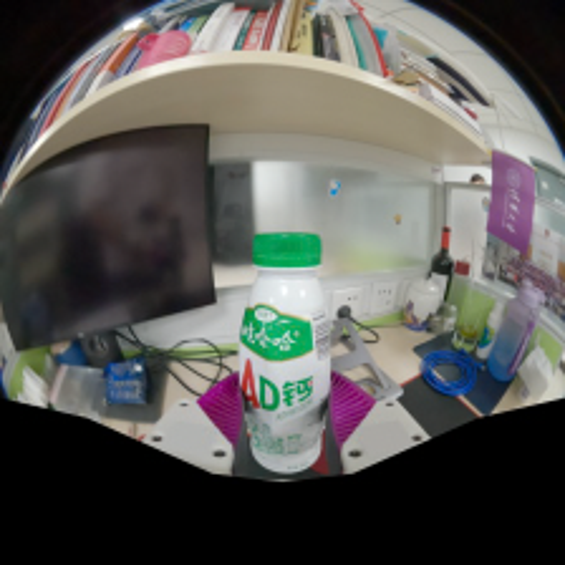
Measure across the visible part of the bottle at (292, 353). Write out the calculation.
Physical size ≈ 4.3 cm
Endpoints: (240, 353), (329, 353)
Apparent size = 329 - 240 = 89 px
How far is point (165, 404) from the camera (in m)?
0.347
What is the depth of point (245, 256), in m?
0.489
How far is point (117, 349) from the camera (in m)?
0.431
